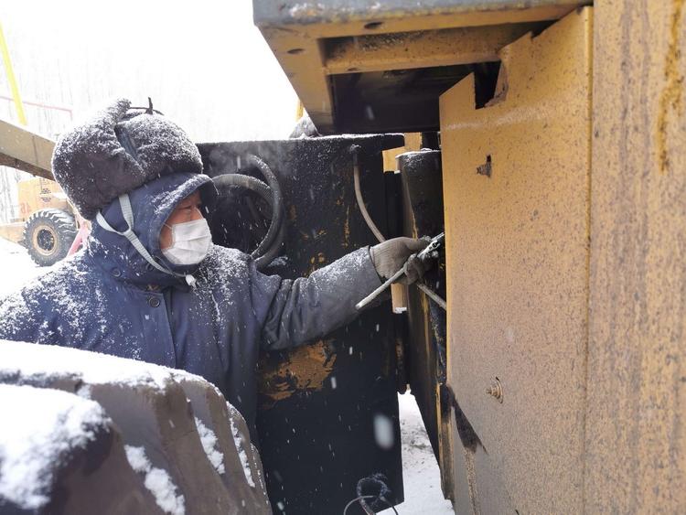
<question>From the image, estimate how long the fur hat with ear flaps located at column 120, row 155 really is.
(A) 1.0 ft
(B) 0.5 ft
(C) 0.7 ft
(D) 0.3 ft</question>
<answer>(A) 1.0 ft</answer>
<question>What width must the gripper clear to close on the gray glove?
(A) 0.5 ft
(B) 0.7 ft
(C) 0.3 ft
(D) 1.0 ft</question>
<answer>(C) 0.3 ft</answer>
